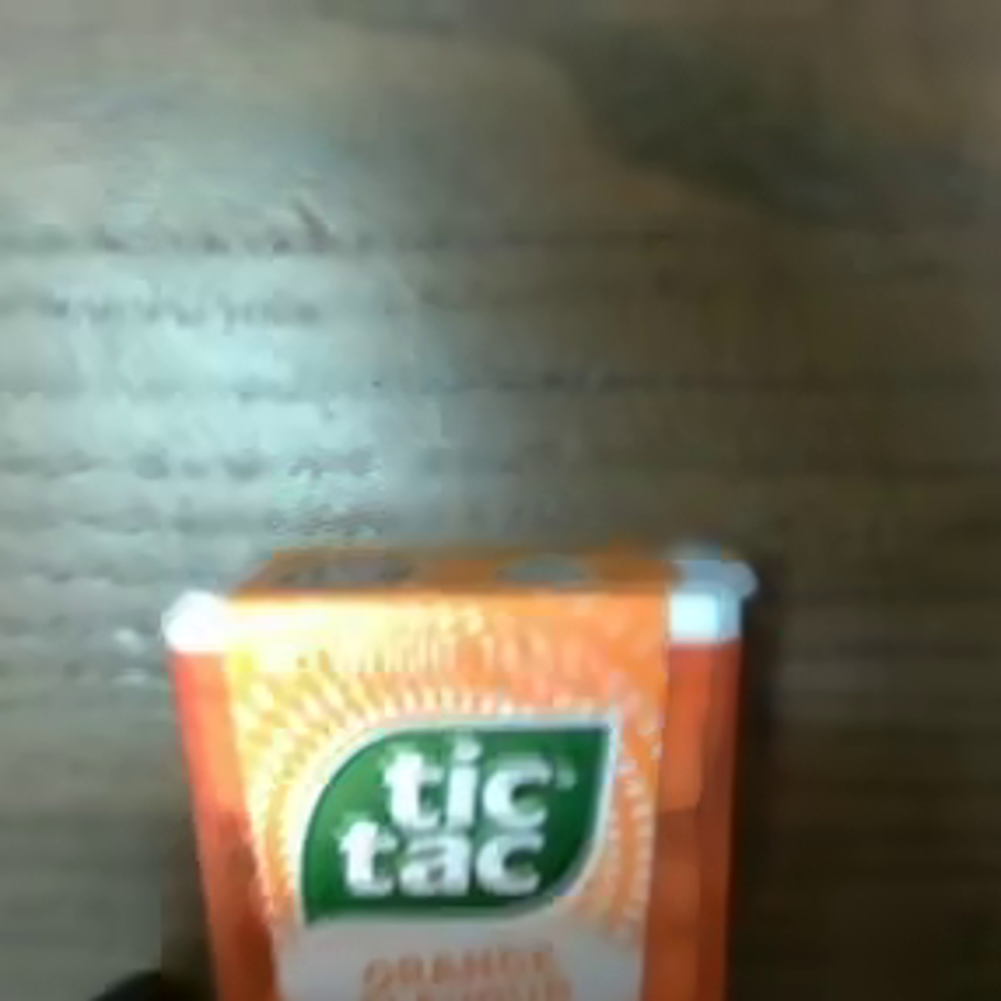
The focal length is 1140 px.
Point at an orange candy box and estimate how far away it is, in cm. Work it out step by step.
Position in the image: (456, 705)
Endpoints: (208, 904), (726, 904)
Apparent size = 726 − 208 = 518 px
Actual size ≈ 3.6 cm
Depth = focal length × actual size ÷ apparent size = 1140 × 3.6 ÷ 518 = 7.9 cm
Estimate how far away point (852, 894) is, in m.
0.096
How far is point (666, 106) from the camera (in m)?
0.078
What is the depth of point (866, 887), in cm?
9.6
